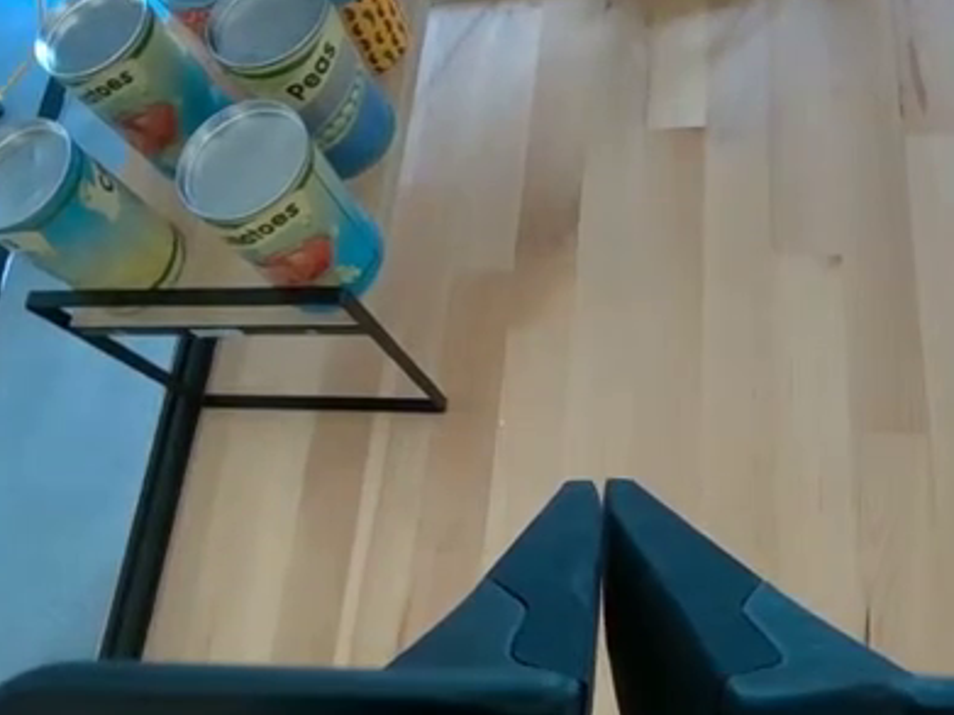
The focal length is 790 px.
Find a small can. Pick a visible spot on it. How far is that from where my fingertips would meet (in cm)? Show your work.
Where the fingertips would meet: pixel (594, 514), depth ≈ 11.0 cm
Small can: pixel (262, 189), depth ≈ 36.6 cm
Ahead = object depth - fingertip depth = 36.6 - 11.0 = 25.6 cm
Right of the fingertips ≈ -13.0 cm
Down from the fingertips ≈ -10.6 cm
Straight-line distance = √(ahead² + right² + down²) = √(25.6² + (-13.0)² + (-10.6)²) = 30.6 cm
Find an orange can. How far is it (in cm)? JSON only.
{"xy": [372, 23], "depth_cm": 47.2}
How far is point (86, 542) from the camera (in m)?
1.559
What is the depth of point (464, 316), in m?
0.597
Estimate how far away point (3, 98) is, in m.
2.104
